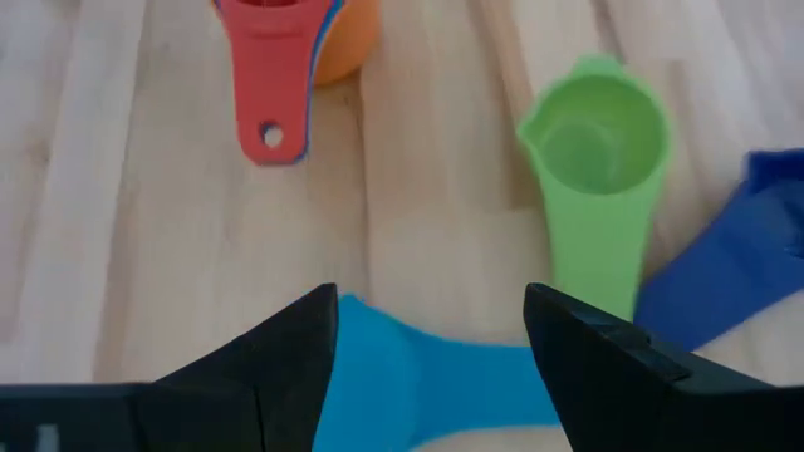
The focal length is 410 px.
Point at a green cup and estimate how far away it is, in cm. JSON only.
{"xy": [593, 132], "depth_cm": 19.3}
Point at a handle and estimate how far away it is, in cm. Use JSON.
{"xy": [274, 32], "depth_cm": 17.3}
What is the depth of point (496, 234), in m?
0.202
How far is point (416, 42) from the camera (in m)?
0.240
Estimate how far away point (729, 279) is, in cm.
17.1
